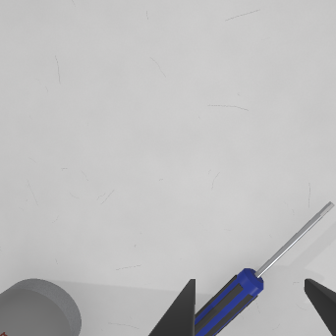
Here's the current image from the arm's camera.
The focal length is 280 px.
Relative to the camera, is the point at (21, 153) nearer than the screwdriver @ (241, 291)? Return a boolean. false
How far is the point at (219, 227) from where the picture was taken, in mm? 187 mm
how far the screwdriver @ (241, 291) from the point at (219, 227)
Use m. 0.045 m
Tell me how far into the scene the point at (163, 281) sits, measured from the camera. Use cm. 20.1 cm
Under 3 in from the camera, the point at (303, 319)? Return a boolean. false
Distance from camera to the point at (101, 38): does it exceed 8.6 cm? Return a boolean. true
